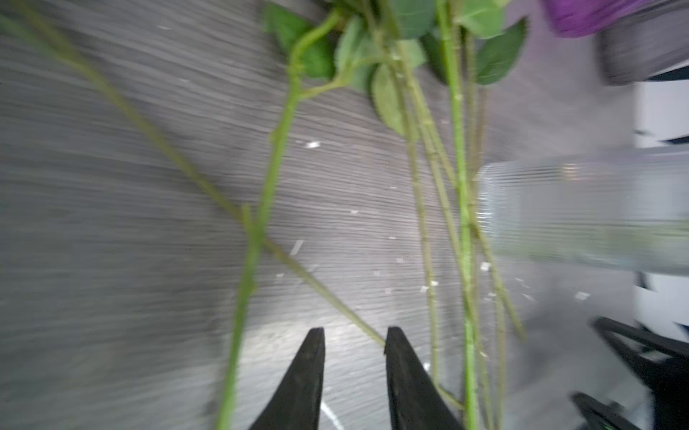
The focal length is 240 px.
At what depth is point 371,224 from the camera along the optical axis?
0.165 meters

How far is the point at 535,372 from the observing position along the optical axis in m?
0.276

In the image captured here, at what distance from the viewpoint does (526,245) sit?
0.198 metres

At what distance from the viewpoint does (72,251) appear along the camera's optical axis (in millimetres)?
94

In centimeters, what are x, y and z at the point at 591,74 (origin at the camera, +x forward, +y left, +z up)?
(37.3, -37.1, 19.1)

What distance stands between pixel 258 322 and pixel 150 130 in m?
0.101

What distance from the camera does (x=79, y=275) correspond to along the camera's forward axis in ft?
0.313

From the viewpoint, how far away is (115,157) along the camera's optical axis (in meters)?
0.101

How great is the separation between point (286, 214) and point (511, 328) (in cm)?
26.3

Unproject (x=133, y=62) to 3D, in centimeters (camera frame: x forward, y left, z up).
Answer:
(10.3, 9.5, 5.8)

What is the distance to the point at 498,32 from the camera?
0.582 feet

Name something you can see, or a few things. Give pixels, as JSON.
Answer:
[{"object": "stems", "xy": [261, 223]}]

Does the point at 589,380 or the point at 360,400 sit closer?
the point at 360,400

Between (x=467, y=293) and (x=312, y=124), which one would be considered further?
(x=467, y=293)

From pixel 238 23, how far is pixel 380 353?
20.6 centimetres

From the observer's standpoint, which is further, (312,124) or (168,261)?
(312,124)

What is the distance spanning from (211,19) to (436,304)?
0.226 m

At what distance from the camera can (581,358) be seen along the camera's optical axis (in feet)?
1.112
